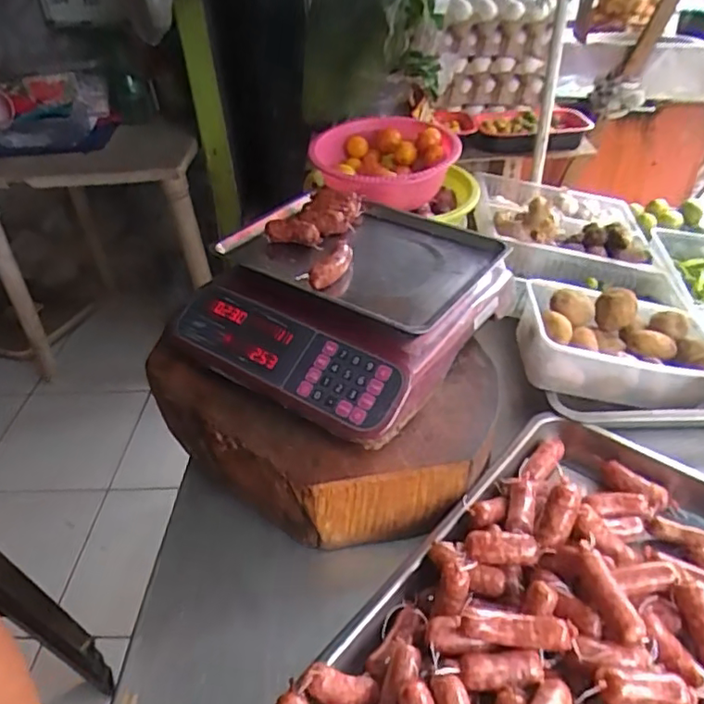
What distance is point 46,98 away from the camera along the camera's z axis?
1.74 m

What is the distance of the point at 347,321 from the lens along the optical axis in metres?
0.66

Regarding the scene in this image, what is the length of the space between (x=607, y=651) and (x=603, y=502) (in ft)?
0.61

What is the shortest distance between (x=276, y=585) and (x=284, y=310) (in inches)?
12.04

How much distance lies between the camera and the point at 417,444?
2.118ft

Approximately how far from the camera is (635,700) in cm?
46.7

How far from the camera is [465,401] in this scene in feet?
2.24

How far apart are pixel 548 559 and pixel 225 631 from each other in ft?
1.08

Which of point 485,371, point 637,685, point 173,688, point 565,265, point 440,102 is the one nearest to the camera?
point 637,685

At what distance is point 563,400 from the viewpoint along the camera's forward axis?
0.77 meters

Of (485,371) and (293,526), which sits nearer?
(293,526)

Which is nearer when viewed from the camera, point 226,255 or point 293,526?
point 293,526

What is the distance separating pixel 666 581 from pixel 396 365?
327 mm

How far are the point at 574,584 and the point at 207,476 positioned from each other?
16.43 inches

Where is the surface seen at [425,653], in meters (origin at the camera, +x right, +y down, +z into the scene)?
(0.066, 0.269, 0.530)

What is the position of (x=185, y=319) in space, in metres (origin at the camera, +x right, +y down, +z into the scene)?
(-0.211, -0.042, 0.753)

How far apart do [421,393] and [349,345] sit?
9.7 cm

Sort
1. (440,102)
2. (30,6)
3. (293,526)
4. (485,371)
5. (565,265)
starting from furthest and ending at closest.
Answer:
(30,6)
(440,102)
(565,265)
(485,371)
(293,526)

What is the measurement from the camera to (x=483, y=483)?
2.151 ft

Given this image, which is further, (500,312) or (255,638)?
(500,312)

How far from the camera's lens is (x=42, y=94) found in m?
1.75

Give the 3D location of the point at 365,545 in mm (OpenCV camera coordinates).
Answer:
(15, 212, 652)

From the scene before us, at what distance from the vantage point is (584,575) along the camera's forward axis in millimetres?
546
